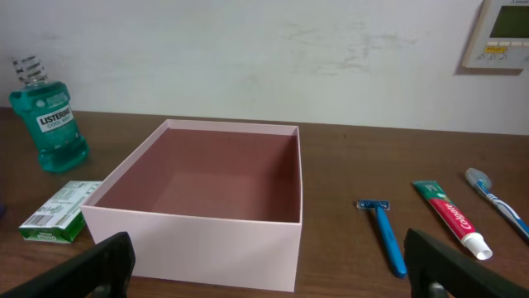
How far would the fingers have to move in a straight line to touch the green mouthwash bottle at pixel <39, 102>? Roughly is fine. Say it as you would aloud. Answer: forty-five centimetres
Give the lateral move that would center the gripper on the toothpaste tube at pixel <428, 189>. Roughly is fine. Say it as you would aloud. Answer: twenty-four centimetres right
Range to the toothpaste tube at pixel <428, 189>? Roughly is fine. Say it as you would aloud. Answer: thirty-nine centimetres
